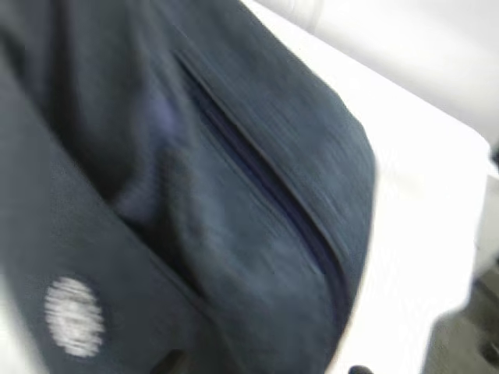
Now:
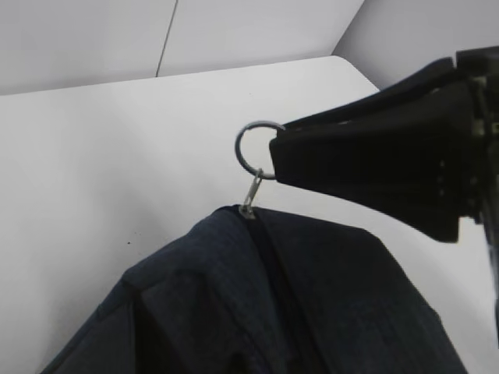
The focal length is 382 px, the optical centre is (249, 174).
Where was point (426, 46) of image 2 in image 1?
out of view
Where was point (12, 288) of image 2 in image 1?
out of view
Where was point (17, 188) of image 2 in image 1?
out of view
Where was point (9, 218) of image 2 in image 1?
out of view
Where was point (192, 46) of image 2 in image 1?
out of view
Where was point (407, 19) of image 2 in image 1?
out of view
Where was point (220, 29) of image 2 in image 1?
out of view
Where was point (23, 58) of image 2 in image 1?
out of view
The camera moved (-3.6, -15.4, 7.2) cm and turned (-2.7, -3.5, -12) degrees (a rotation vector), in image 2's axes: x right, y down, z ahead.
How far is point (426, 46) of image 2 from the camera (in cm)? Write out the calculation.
In image 1: out of view, so can't triangulate
Depth ~ 63.3 cm
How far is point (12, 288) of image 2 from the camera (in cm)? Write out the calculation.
In image 1: out of view, so can't triangulate
Depth ~ 27.1 cm
